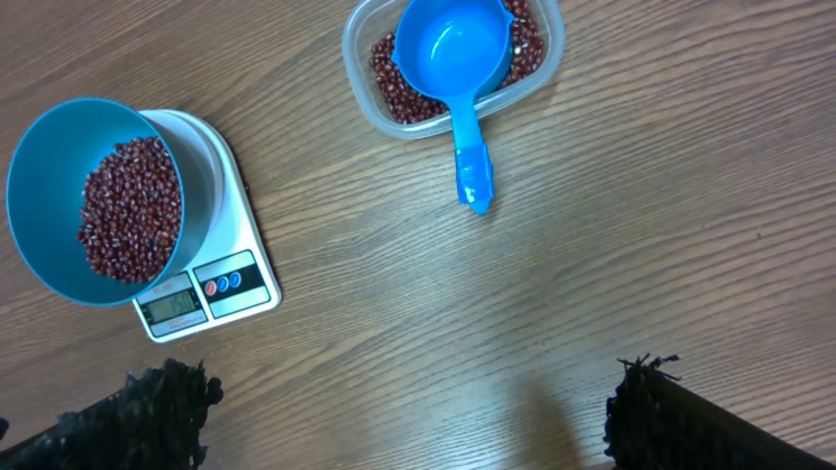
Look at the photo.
> Is the separation between the scale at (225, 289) and the tool tip below 90 cm? (Y/N)
Y
> How much lateral travel brings the tool tip in line with the bowl at (71, 137) in centimetres?
left 30.2 cm
> How far ahead of the fingertips, in the direction they point, is the small blue scoop at (451, 56) in centimetres?
~30.8 cm
> How much more forward travel do the fingers need to be level with the bowl at (71, 137) in centimetres?
~29.4 cm
> If I want the fingers aimed exactly at the small blue scoop at (451, 56), how do I shift them without going forward in centimetres?
right 2.9 cm, up 5.9 cm
